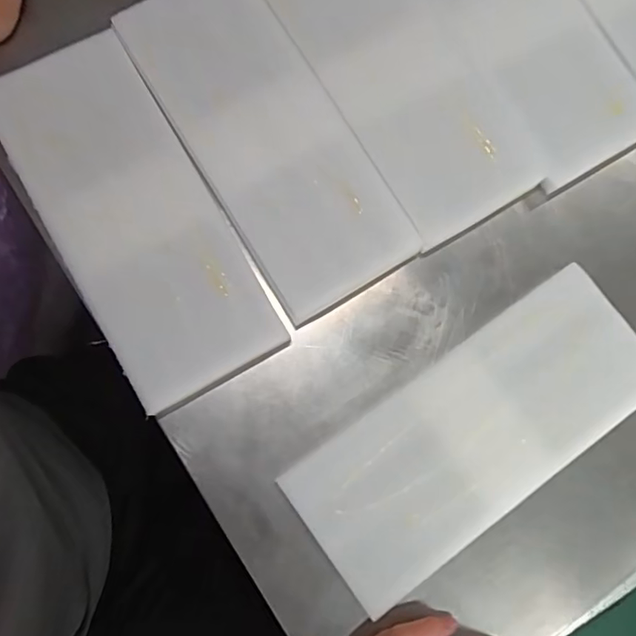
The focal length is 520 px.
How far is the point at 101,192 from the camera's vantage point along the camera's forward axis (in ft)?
1.829

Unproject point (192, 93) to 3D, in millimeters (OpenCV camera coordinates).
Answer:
(-134, -238, 563)

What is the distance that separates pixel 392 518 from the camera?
0.485 metres

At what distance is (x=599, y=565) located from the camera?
51.8 cm

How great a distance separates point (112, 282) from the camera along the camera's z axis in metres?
0.530

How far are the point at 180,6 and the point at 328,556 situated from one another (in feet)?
1.929

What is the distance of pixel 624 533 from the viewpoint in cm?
53.0

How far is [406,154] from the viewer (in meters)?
0.587

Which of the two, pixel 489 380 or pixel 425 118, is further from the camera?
pixel 425 118

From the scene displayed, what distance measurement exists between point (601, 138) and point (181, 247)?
1.578 ft

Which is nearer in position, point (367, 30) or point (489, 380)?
point (489, 380)

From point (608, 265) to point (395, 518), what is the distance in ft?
1.226

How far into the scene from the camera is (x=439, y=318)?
559 millimetres

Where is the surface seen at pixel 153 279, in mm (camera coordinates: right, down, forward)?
(-169, -39, 538)

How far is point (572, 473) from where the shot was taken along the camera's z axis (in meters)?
0.528

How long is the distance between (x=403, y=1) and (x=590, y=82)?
0.763 feet

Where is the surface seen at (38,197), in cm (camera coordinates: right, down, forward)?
(-28.7, -12.4, 54.4)

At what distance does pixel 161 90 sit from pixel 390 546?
20.54 inches

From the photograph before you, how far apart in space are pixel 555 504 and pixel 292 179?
439 millimetres

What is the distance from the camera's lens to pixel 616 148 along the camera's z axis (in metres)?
0.585
